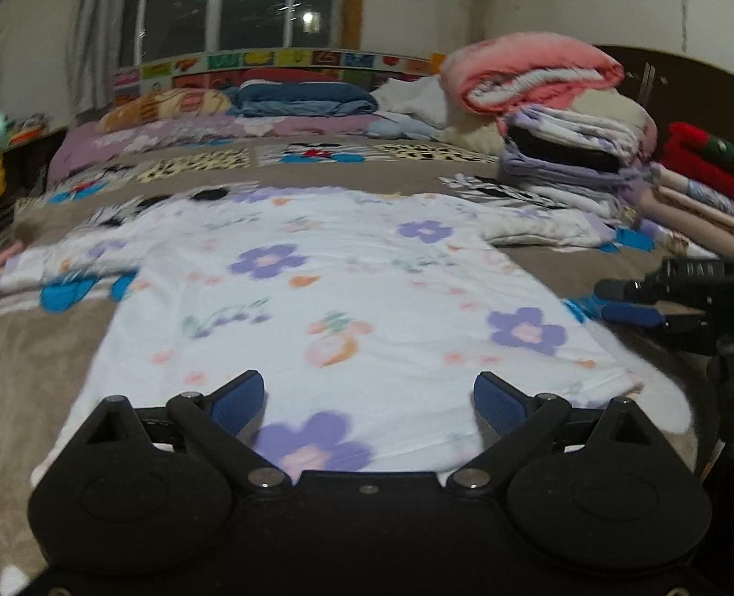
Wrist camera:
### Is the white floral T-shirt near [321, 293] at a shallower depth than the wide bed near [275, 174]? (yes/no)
yes

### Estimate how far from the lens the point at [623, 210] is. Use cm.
About 50.8 cm from the camera.

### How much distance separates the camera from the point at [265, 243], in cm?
It's 27.4 cm away.

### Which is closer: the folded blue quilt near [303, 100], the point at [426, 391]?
It looks like the point at [426, 391] is nearer.

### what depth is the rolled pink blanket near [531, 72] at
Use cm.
Approximately 79.4 cm.

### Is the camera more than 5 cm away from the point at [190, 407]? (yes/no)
yes

